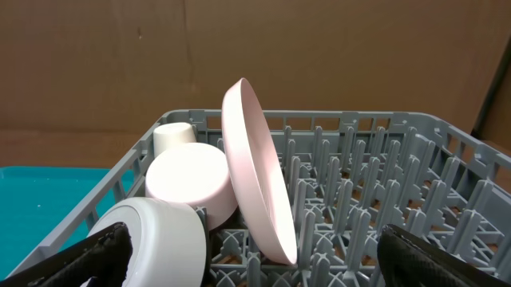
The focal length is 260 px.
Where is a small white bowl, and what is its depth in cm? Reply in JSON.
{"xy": [187, 176], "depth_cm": 29.1}
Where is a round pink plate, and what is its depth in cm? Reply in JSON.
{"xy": [270, 186], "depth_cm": 33.1}
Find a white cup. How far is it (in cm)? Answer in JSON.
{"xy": [172, 135], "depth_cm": 36.9}
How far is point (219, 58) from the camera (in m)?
0.56
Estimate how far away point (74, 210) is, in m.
0.23
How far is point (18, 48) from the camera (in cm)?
57.3
